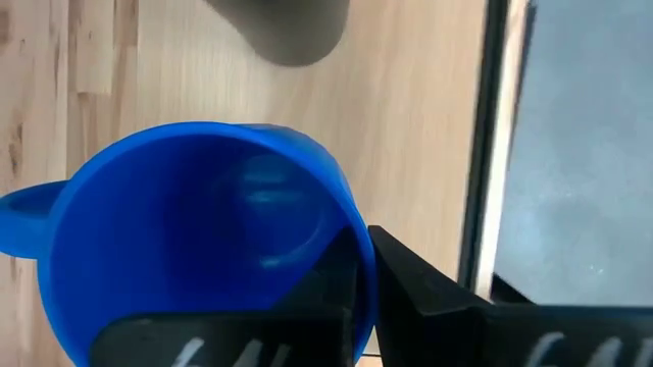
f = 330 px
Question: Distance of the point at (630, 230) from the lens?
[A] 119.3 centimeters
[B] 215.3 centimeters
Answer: A

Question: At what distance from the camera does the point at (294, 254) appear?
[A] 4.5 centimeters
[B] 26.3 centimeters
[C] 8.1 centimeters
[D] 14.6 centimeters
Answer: D

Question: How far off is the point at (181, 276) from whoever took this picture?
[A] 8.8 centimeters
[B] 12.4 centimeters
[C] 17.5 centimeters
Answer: B

